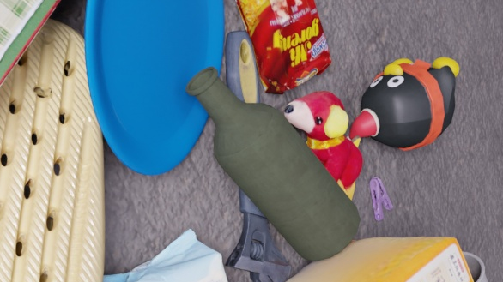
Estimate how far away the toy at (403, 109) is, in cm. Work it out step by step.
Edges: (348, 136), (458, 64)
Physical size ≈ 14.4 cm
Apparent size = √((458 − 348)² + (136 − 64)²) = 131 px
Focal length ≈ 790 px
Distance from the camera = focal length × physical size ÷ apparent size = 790 × 14.4 ÷ 131 = 86.8 cm
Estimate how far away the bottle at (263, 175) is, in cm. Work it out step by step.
Edges: (196, 74), (344, 249)
Physical size ≈ 20.4 cm
Apparent size = √((344 − 196)² + (249 − 74)²) = 229 px
Distance from the camera = focal length × physical size ÷ apparent size = 790 × 20.4 ÷ 229 = 70.4 cm
